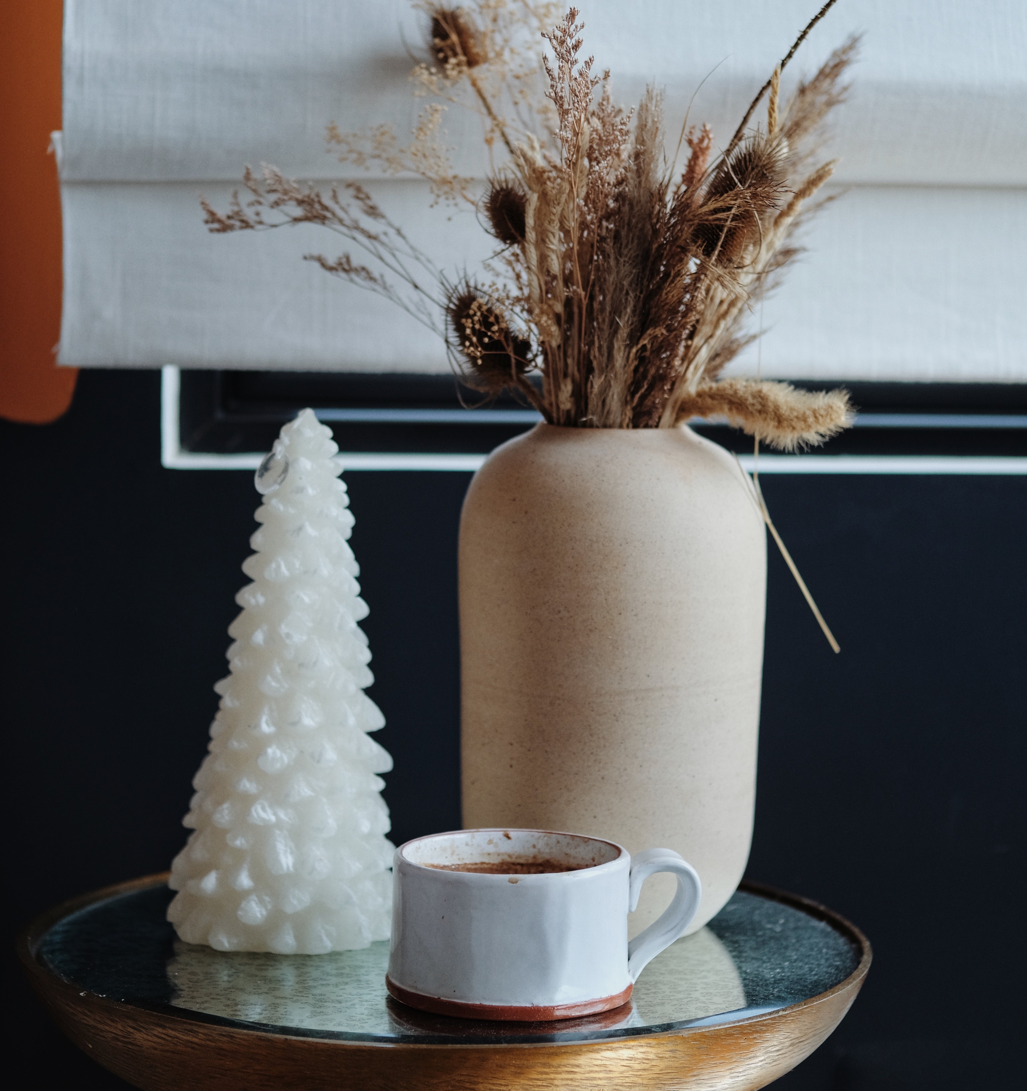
From this photo, how wide is the white tree-shaped candle?
A. 10.2 inches
B. 1.6 inches
C. 3.0 inches
D. 5.5 inches
Answer: C
Give me the width of the beige ceramic vase @ (617, 647), please.
A. 5.0 inches
B. 23.1 inches
C. 10.7 inches
D. 49.9 inches
Answer: A
Whats the length of the white tree-shaped candle
A. 9.3 inches
B. 18.8 inches
Answer: A
Compute the real length of the beige ceramic vase @ (617, 647).
A. 13.4 inches
B. 8.2 inches
Answer: B
Check the length of the white ceramic mug.
A. 6.6 inches
B. 4.5 inches
Answer: B
What is the depth value of the beige ceramic vase @ (617, 647)?
A. 98.7 inches
B. 16.5 inches
C. 30.0 inches
D. 54.4 inches
Answer: C
